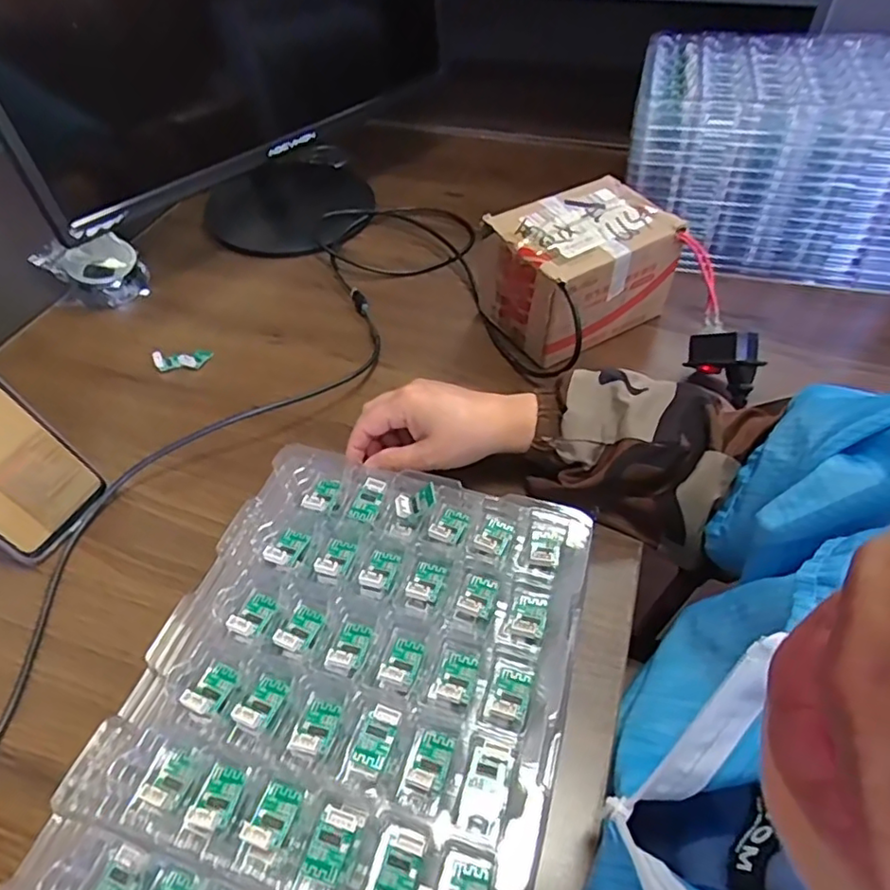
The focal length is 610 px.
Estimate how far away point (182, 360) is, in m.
0.543
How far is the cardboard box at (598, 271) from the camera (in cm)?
54.9
